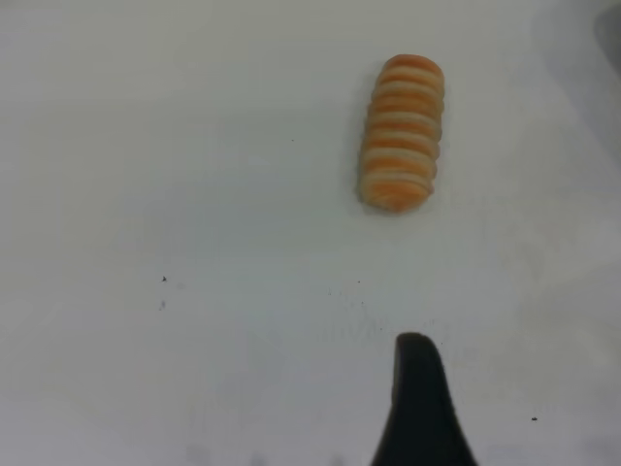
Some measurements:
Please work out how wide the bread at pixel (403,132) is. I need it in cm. Something like 6.3 cm.
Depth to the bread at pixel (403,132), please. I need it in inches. Its depth is about 19.0 in.
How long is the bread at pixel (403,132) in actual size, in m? Maybe 0.133 m.
